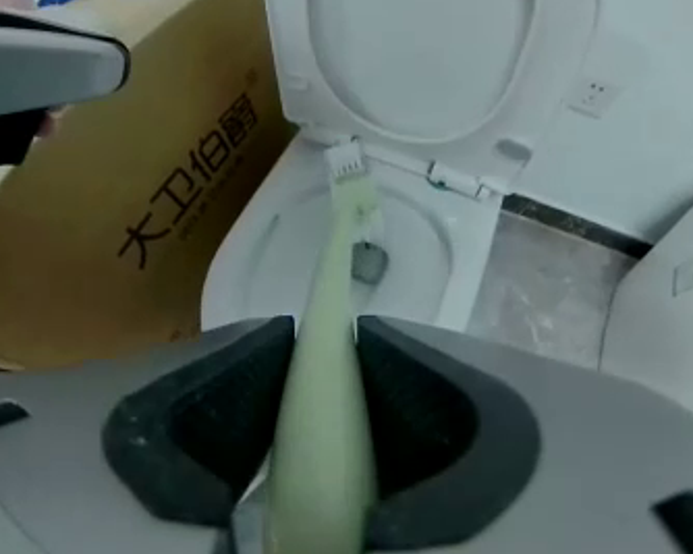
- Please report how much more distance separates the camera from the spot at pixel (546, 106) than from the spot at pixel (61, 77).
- About 18.4cm.
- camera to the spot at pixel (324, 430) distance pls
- About 9.6cm.
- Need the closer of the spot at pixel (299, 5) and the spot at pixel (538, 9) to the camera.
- The spot at pixel (538, 9).
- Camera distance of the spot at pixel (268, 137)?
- About 58.5cm.
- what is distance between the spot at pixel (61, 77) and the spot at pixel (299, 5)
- About 30.1cm.
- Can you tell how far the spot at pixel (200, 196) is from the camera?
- About 49.9cm.
